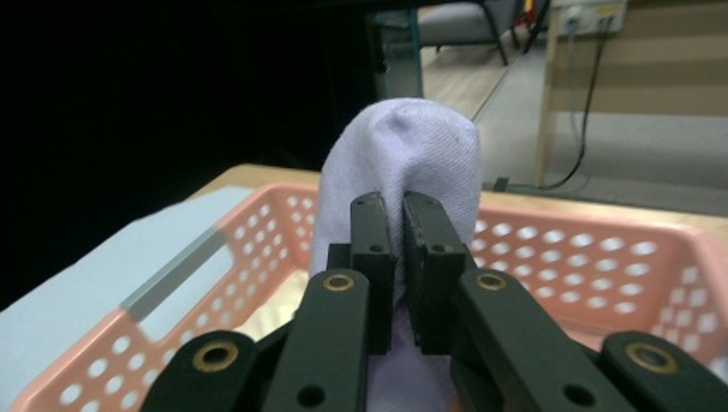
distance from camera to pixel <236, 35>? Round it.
Approximately 1.32m
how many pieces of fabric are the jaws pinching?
Just one
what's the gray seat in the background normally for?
Sitting on
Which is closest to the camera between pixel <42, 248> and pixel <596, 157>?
Pixel <42, 248>
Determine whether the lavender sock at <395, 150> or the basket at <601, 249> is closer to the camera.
The lavender sock
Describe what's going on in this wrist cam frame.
A black two-jaw gripper is pinching a soft pale purple fabric item above a pink perforated plastic container. The container sits on a table, with a cream-colored item visible inside it. Behind it are a floor, a gray chair and a black cable hanging from a power outlet.
